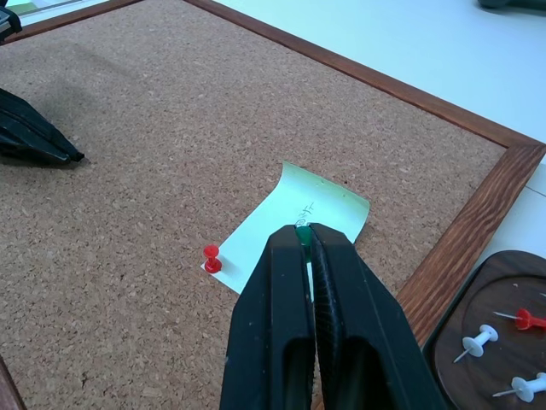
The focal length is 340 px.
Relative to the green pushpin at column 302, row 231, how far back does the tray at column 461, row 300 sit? 4.5 centimeters
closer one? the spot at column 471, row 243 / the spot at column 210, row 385 The spot at column 210, row 385
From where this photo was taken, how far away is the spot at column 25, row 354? 12.5 centimeters
